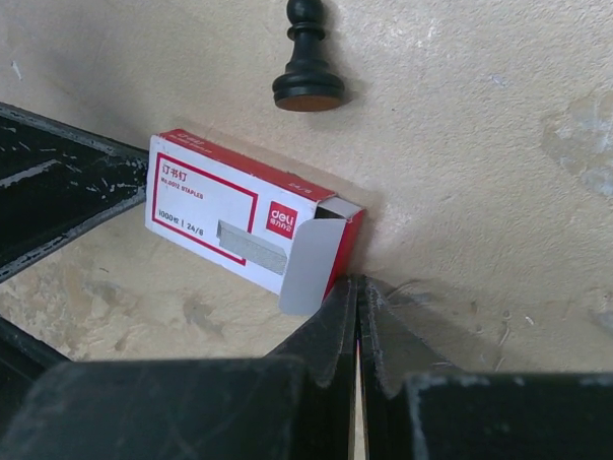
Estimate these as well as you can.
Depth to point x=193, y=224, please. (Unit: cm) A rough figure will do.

16 centimetres.

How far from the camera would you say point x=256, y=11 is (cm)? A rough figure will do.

14 centimetres.

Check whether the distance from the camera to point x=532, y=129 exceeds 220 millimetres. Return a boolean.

False

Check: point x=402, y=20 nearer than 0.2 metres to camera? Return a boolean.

True

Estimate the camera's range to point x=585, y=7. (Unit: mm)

99 millimetres.

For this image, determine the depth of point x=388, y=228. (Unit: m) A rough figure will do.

0.14 metres.

